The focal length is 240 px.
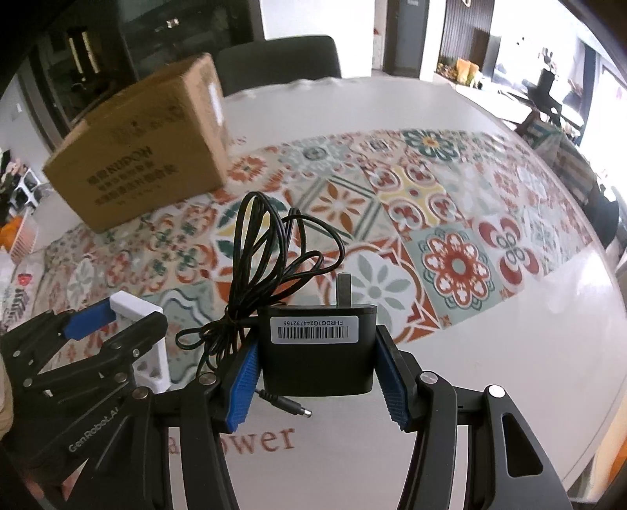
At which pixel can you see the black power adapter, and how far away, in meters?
[318, 353], 0.099 meters

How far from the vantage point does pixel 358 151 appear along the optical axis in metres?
0.290

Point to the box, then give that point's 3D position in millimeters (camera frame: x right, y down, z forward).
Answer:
[145,153], at (-181, -123, 185)

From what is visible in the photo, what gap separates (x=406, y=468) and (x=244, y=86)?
85.7cm

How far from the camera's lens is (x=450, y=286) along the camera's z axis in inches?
7.72

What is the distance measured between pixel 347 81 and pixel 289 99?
0.177 metres

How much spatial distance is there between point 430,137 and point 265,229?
300 millimetres

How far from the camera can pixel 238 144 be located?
31.6 cm

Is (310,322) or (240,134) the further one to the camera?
(240,134)

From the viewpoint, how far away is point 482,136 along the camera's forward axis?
0.332 metres

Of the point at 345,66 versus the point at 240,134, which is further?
the point at 345,66

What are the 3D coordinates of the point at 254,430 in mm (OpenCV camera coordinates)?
(-47, 120, 149)

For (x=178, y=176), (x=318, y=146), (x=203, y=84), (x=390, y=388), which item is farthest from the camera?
(x=318, y=146)

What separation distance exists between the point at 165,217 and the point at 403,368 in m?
0.296

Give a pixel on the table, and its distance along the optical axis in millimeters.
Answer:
(510,373), 153 millimeters

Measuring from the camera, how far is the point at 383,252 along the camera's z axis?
0.707 ft

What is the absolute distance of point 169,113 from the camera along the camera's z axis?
0.159 meters

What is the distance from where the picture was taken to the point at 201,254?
0.223 meters

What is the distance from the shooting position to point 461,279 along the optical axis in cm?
19.9

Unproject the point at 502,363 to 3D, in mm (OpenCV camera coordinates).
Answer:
(167, 84, 158)
